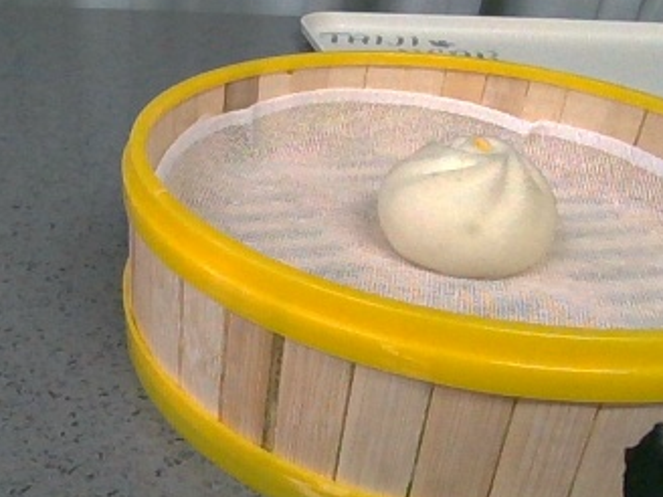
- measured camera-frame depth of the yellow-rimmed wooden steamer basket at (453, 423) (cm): 18.1
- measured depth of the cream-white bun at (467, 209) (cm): 26.1
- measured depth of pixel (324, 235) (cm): 28.5
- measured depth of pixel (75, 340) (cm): 25.9
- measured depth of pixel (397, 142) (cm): 36.1
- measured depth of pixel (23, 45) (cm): 57.3
